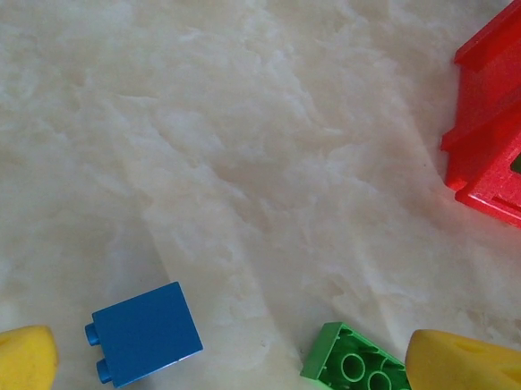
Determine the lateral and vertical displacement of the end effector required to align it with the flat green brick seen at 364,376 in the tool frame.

right: 6.7 cm, down: 7.5 cm

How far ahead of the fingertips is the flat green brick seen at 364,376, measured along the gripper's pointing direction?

5.3 cm

